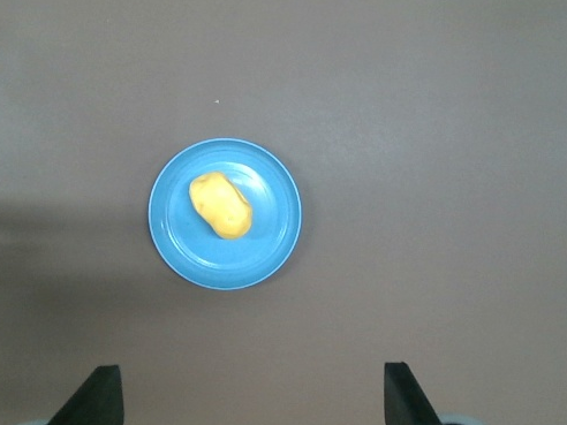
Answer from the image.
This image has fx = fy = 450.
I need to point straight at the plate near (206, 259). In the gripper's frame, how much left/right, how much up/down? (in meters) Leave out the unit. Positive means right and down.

[-0.086, 0.057]

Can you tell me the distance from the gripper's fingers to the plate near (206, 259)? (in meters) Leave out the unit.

0.438

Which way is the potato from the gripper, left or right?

left

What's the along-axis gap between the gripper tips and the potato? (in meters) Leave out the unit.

0.385

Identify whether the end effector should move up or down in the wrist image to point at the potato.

up

